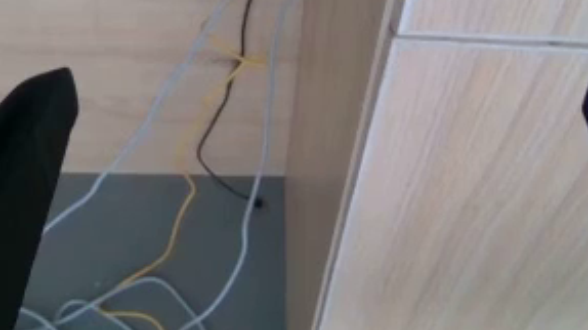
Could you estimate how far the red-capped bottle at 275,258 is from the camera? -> not found
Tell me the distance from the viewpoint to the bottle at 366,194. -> not in this picture
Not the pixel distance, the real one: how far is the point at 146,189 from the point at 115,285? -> 19.6 cm
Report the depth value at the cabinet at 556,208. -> 49.9 cm
